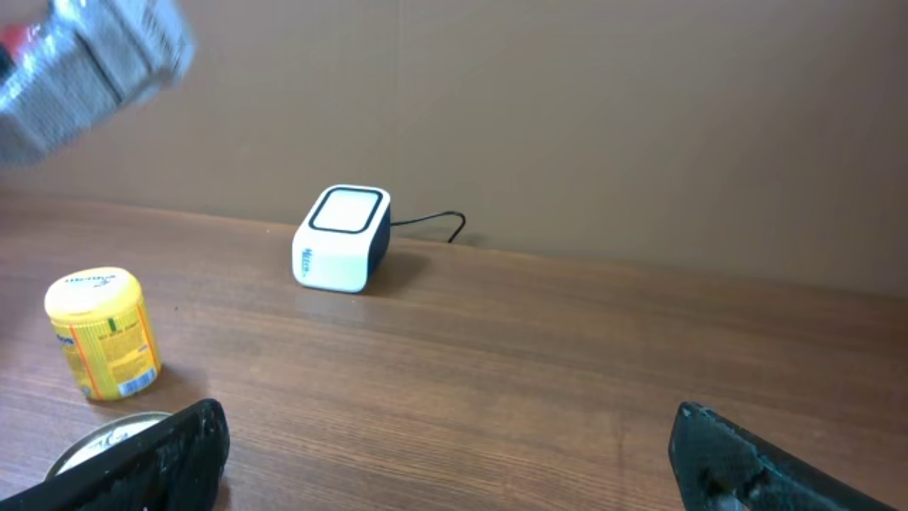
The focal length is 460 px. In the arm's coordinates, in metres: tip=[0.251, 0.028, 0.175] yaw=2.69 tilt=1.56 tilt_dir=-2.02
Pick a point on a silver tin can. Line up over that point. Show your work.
Silver tin can: pixel (95, 440)
Going straight down, the gripper lands: below the picture
Error right in the picture ≈ -0.211 m
Error up in the picture ≈ 0.132 m
Picture right, in the arm's axes = (cos(yaw), sin(yaw)) = (cos(2.69), sin(2.69)) = (-0.900, 0.436)
Picture up, in the arm's axes = (-sin(yaw), cos(yaw)) = (-0.436, -0.900)
Move = error right × picture right + error up × picture up = -0.211 × (-0.900, 0.436) + 0.132 × (-0.436, -0.900) = (0.132, -0.211) m
Target = tip + move = (0.251, 0.028) + (0.132, -0.211) = (0.383, -0.183) m
Distance to move = √(0.132² + (-0.211)²) = 0.249 m
Lined up before the move (within 0.02 m)? 0.249 ≥ 0.02, so no
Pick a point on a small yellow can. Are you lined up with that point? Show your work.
Small yellow can: pixel (92, 300)
Going straight down, the gripper lands: below the picture
Error right in the picture ≈ -0.252 m
Error up in the picture ≈ 0.209 m
Picture right, in the arm's axes = (cos(yaw), sin(yaw)) = (cos(2.69), sin(2.69)) = (-0.900, 0.436)
Picture up, in the arm's axes = (-sin(yaw), cos(yaw)) = (-0.436, -0.900)
Move = error right × picture right + error up × picture up = -0.252 × (-0.900, 0.436) + 0.209 × (-0.436, -0.900) = (0.136, -0.298) m
Target = tip + move = (0.251, 0.028) + (0.136, -0.298) = (0.387, -0.270) m
Distance to move = √(0.136² + (-0.298)²) = 0.328 m
Lined up (within 0.02 m)? 0.328 ≥ 0.02, so no
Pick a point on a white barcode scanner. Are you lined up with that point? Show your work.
White barcode scanner: pixel (342, 239)
Going straight down, the gripper lands: below the picture
Error right in the picture ≈ -0.115 m
Error up in the picture ≈ 0.395 m
Picture right, in the arm's axes = (cos(yaw), sin(yaw)) = (cos(2.69), sin(2.69)) = (-0.900, 0.436)
Picture up, in the arm's axes = (-sin(yaw), cos(yaw)) = (-0.436, -0.900)
Move = error right × picture right + error up × picture up = -0.115 × (-0.900, 0.436) + 0.395 × (-0.436, -0.900) = (-0.069, -0.406) m
Target = tip + move = (0.251, 0.028) + (-0.069, -0.406) = (0.182, -0.378) m
Distance to move = √((-0.069)² + (-0.406)²) = 0.412 m
Lined up (within 0.02 m)? 0.412 ≥ 0.02, so no
